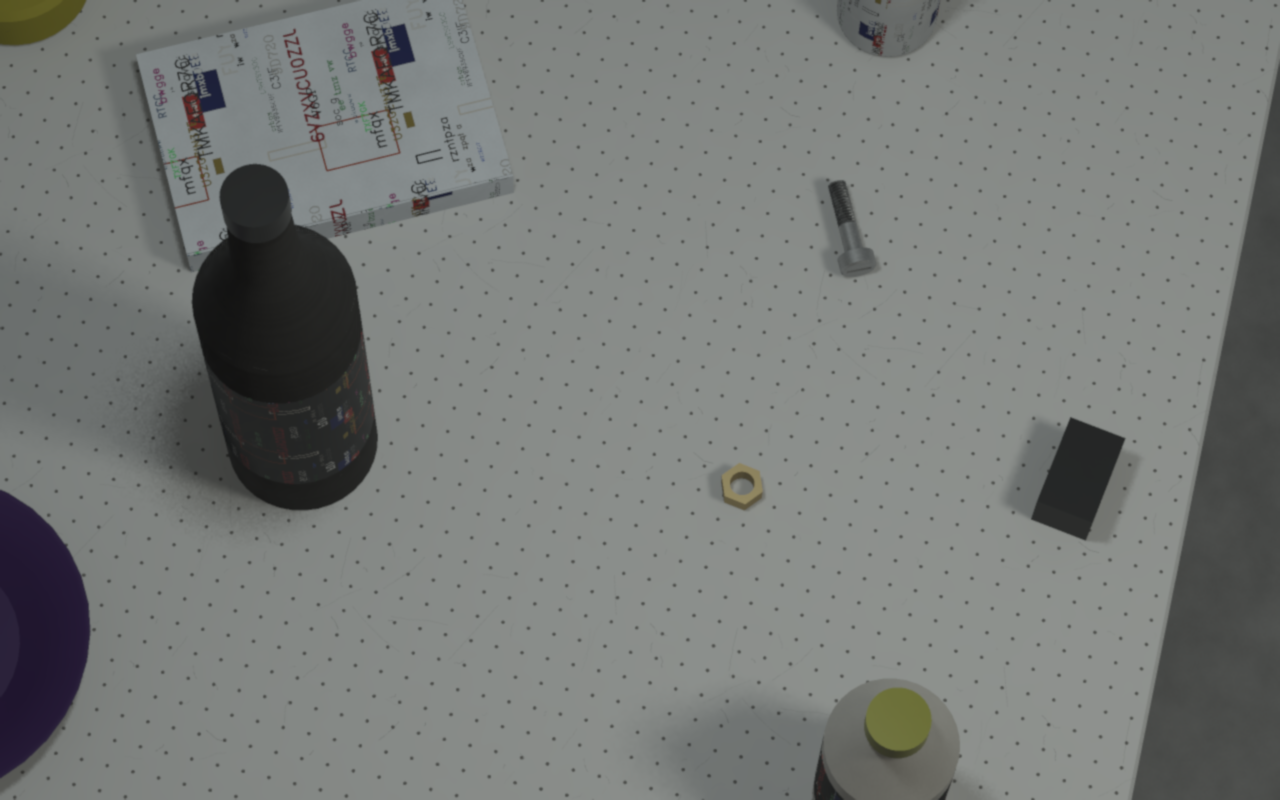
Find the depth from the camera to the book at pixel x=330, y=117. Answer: 1.94 meters
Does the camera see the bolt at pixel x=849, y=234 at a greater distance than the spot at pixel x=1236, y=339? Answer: No
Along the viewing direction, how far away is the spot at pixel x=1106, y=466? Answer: 1.87 meters
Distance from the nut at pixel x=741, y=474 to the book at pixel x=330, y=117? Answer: 0.28 meters
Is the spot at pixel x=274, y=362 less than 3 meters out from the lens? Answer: Yes
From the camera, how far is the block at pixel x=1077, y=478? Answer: 1.87 meters
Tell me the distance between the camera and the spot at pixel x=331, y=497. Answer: 1.88 meters
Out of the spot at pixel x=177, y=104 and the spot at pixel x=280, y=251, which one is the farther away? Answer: The spot at pixel x=177, y=104
